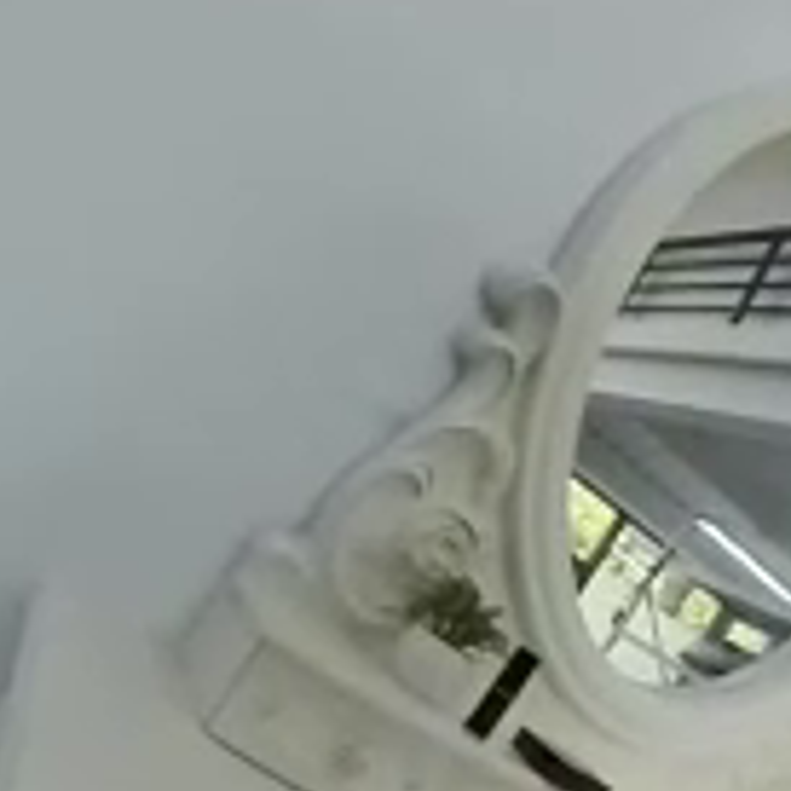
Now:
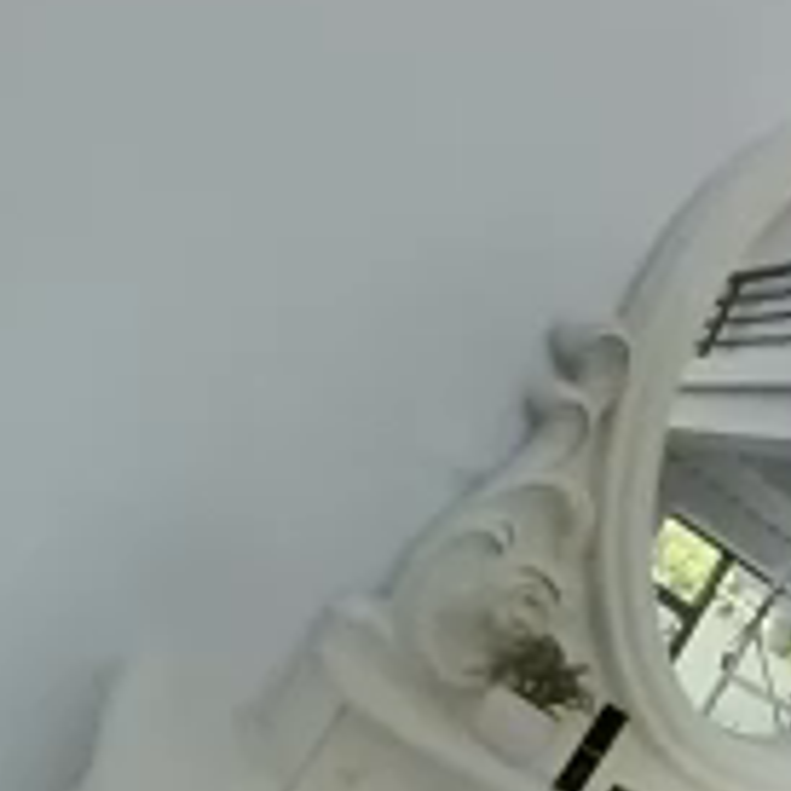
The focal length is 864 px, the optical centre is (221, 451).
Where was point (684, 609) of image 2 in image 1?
[579, 564]
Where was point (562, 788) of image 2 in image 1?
[473, 728]
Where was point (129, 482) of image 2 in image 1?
[52, 406]
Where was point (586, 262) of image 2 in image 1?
[518, 217]
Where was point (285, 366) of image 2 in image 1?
[216, 296]
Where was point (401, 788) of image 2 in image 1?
[317, 721]
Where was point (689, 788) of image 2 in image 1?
[593, 733]
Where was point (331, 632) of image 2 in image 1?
[250, 565]
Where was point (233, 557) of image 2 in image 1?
[154, 487]
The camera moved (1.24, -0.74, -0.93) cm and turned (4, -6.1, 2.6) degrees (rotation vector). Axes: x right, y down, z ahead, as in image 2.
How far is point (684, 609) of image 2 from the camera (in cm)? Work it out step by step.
Same point in image 1: (579, 564)
Lens distortion: too large to triangulate
Depth ~ 69.3 cm
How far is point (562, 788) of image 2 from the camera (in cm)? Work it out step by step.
Same point in image 1: (473, 728)
Lens distortion: too large to triangulate
Depth ~ 57.7 cm
